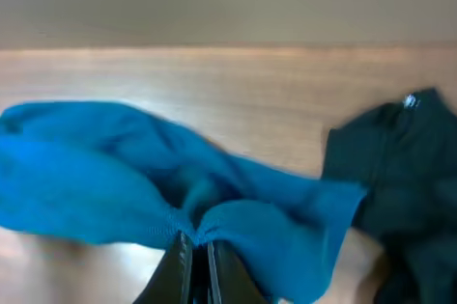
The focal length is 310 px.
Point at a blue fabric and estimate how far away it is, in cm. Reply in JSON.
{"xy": [64, 175], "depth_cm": 44.9}
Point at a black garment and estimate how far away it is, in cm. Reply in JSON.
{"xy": [437, 170], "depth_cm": 31.7}
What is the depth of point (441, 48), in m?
0.382
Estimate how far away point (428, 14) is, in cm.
33.8
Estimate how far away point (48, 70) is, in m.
0.594
